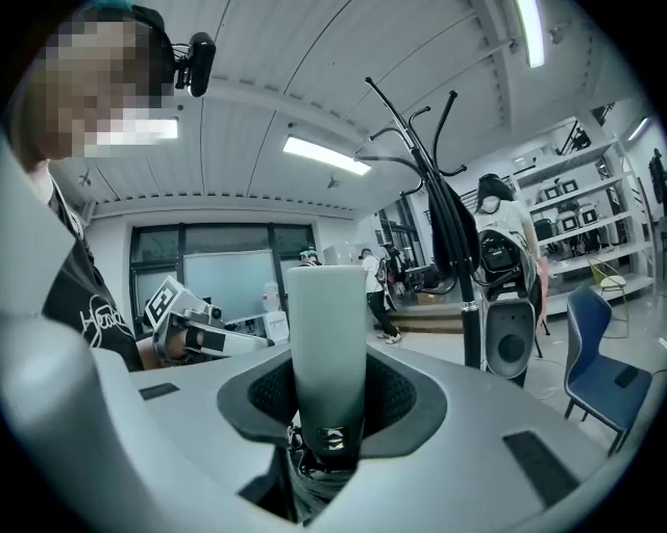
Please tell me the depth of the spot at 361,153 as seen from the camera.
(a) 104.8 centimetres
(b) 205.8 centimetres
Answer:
(b) 205.8 centimetres
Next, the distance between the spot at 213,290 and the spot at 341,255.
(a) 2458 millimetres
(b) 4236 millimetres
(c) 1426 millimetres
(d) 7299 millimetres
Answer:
(a) 2458 millimetres
